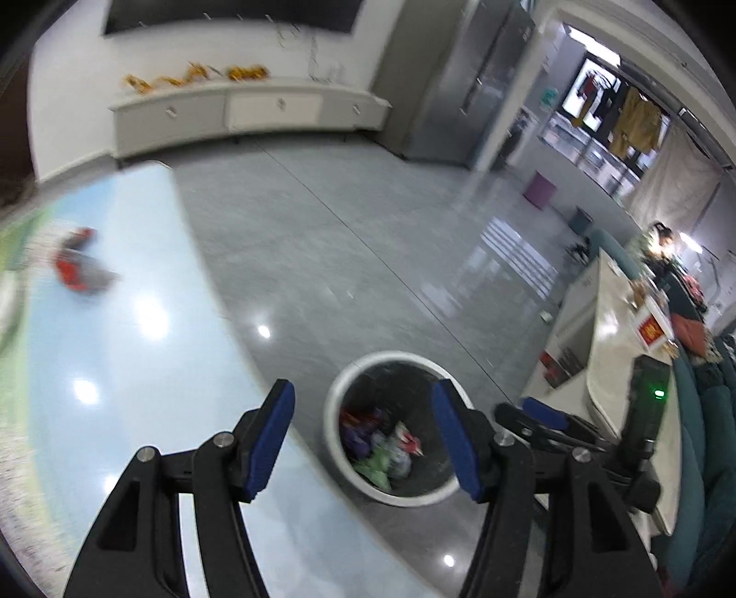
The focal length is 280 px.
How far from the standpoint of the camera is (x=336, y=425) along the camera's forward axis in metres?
0.36

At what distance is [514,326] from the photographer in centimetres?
107.0

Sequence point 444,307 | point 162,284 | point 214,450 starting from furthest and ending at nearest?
1. point 444,307
2. point 162,284
3. point 214,450

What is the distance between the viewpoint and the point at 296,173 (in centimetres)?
129.6

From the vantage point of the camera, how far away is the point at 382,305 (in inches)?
35.61

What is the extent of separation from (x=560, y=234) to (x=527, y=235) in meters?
0.90

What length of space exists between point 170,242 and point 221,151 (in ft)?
4.89

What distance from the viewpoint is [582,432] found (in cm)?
19.1

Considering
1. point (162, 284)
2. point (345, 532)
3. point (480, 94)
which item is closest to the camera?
point (345, 532)

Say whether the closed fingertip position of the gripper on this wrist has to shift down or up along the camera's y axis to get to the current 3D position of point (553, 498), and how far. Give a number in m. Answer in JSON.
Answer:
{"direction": "down", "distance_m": 0.021}

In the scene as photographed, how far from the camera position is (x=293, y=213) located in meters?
1.07

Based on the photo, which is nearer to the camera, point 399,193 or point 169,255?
point 169,255

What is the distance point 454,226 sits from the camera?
143.7cm

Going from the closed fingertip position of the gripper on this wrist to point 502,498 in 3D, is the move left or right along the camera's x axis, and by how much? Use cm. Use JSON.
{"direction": "right", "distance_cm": 3.3}

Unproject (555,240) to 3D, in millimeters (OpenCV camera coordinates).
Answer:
(1741, -633, 2078)

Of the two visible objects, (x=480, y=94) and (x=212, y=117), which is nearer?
(x=212, y=117)

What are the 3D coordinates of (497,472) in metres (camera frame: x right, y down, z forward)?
(0.038, 0.046, 0.063)

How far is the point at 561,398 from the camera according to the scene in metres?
0.49

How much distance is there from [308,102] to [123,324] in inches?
68.97

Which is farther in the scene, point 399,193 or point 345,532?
point 399,193

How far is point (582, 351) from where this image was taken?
0.76 meters

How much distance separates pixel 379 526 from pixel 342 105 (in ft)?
6.86

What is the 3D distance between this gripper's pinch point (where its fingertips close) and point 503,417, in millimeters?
148

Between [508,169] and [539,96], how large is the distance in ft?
4.00

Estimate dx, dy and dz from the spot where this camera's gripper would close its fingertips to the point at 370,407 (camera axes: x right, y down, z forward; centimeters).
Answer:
(1.5, 16.5, 42.7)

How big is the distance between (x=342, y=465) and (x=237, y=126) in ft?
5.41

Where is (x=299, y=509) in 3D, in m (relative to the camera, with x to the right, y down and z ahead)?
(-0.036, 0.112, 0.127)
